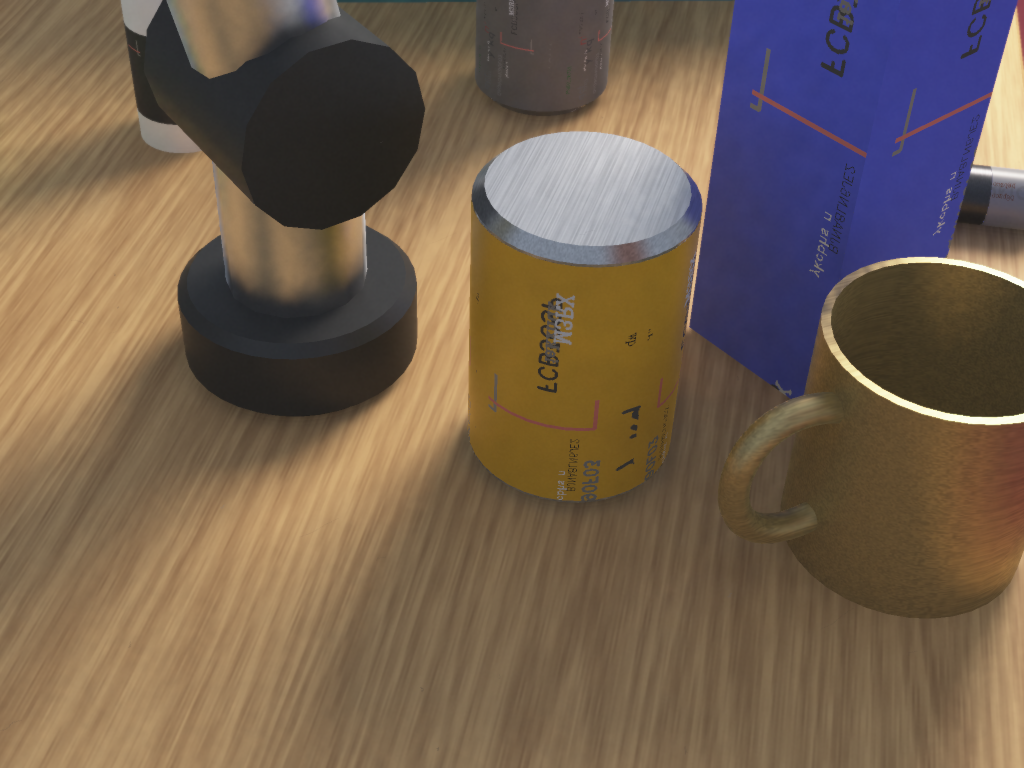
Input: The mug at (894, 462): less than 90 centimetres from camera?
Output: yes
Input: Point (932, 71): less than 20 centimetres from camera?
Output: no
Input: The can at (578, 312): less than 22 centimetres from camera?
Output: no
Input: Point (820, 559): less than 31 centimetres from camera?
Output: no
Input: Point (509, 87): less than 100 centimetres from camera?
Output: yes
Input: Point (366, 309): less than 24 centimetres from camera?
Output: no
